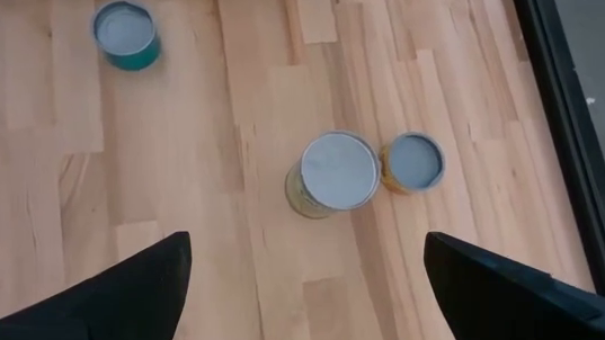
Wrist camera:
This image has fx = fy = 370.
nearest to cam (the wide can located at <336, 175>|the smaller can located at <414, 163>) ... the wide can
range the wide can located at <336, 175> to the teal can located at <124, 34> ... 26.5cm
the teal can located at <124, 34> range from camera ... 37.2cm
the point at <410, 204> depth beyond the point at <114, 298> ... 36.0cm
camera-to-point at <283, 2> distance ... 44.9cm
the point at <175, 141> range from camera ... 38.6cm
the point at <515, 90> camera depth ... 48.5cm
